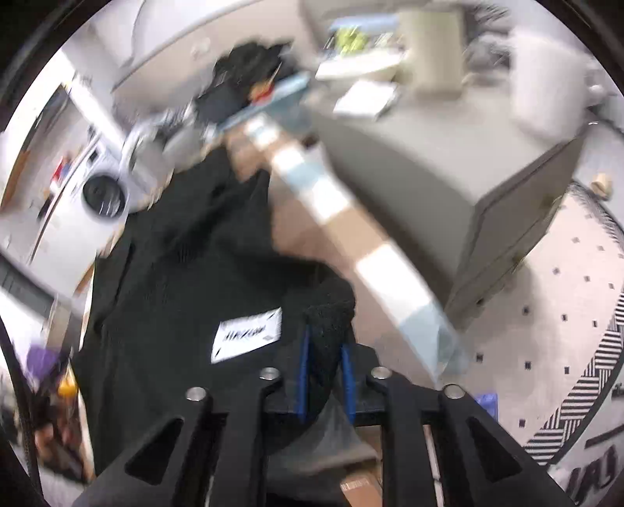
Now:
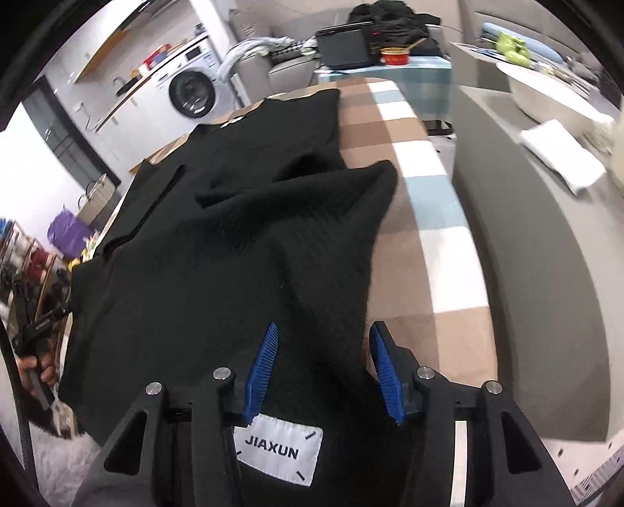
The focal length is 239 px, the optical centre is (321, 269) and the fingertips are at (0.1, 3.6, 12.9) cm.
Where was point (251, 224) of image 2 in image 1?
[197, 241]
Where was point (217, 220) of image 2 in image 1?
[175, 250]
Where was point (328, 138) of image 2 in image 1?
[226, 178]
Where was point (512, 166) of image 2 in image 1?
[347, 138]
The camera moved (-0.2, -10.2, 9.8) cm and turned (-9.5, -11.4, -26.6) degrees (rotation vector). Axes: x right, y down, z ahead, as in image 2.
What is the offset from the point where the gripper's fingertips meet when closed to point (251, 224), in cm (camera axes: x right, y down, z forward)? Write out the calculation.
Match in image 1: (197, 241)
Lens distortion: too large to triangulate
Depth by eye ≈ 19.6 cm
Right of the camera ≈ -6.0 cm
Down from the camera ≈ -3.9 cm
From the fingertips = (right, down, depth) − fingertips = (-6.0, -3.9, 19.6) − (0.1, 3.6, 12.9) = (-6.1, -7.5, 6.7) cm
If I closed now, would that point be between the fingertips? no
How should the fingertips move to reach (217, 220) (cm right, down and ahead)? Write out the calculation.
Match in image 1: (175, 250)
Lens distortion: too large to triangulate
Depth by eye ≈ 20.3 cm
Right of the camera ≈ -9.7 cm
Down from the camera ≈ -4.6 cm
From the fingertips = (right, down, depth) − fingertips = (-9.7, -4.6, 20.3) − (0.1, 3.6, 12.9) = (-9.8, -8.2, 7.4) cm
If I closed now, would that point be between the fingertips? no
